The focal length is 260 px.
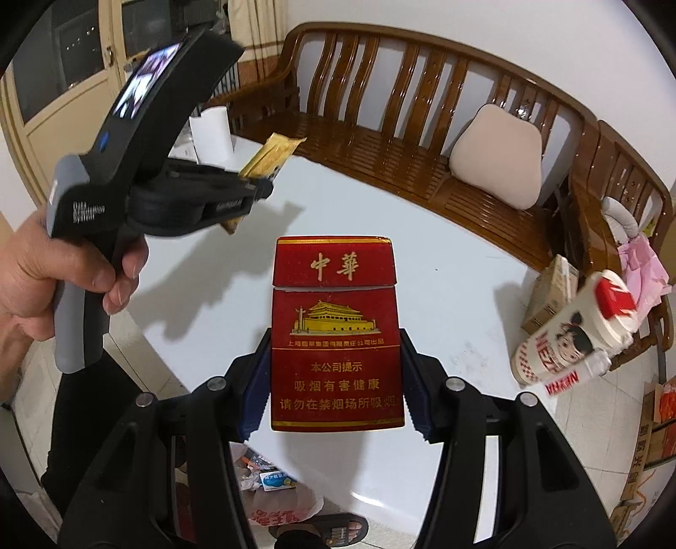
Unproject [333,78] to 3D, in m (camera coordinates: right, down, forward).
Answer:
(-0.023, -1.038, 1.117)

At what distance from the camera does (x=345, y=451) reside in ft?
0.775

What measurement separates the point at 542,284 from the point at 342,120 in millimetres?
1286

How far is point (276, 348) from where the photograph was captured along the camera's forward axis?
0.333 ft

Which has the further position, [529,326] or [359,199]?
[359,199]

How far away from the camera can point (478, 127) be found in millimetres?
836

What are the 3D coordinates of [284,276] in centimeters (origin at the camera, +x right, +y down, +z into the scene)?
(-2.4, 0.2, 11.5)

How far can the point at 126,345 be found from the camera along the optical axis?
29.37 inches

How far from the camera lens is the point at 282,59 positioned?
1.075 m

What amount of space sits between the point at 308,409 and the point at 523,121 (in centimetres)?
124.7

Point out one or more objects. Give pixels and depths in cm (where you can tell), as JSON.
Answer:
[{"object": "trash bag", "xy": [279, 502]}, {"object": "red cigarette pack", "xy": [336, 333], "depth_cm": 10.5}]

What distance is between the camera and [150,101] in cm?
6.9

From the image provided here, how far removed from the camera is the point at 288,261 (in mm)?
117

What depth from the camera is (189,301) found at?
1.094 ft

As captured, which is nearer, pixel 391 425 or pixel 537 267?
pixel 391 425

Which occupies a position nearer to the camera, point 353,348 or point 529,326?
point 353,348

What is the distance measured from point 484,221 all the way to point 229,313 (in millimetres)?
879

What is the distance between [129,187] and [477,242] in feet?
1.642
